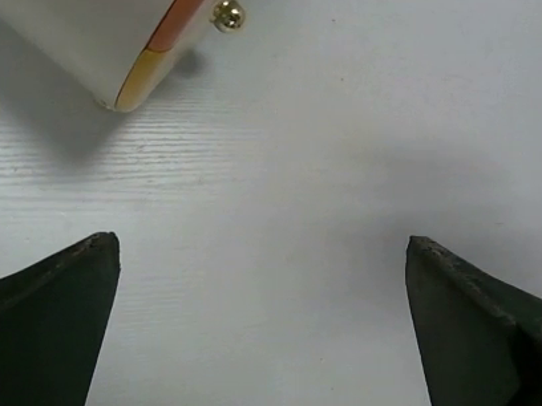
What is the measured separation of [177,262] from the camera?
37.0 centimetres

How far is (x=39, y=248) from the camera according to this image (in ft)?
1.10

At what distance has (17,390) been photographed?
0.316 ft

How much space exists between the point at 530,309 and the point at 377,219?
358 millimetres

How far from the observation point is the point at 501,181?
51.2 cm

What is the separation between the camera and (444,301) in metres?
0.11

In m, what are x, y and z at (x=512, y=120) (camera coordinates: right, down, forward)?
(0.248, -0.085, 0.529)

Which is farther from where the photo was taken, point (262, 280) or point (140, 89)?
point (262, 280)

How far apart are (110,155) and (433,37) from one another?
1.072ft

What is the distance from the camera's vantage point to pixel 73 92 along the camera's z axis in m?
0.35

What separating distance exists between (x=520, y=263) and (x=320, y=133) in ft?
0.82

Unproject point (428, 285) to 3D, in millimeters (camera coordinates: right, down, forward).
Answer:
(38, 20, 127)

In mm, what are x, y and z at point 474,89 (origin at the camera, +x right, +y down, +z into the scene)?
(203, -113, 511)

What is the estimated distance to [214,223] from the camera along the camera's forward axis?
0.39 m

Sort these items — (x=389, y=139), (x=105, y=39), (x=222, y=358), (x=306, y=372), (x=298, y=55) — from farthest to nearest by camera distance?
(x=389, y=139), (x=298, y=55), (x=306, y=372), (x=222, y=358), (x=105, y=39)

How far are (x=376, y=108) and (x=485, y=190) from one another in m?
0.14

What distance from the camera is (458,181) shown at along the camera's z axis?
48.9cm

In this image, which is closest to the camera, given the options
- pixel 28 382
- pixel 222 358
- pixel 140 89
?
pixel 28 382

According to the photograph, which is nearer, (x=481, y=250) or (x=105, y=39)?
(x=105, y=39)

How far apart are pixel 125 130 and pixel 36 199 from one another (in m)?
0.07

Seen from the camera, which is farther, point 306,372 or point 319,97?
point 319,97

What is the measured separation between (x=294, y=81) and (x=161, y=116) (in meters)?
0.12

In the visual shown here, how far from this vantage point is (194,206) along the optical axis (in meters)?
0.38
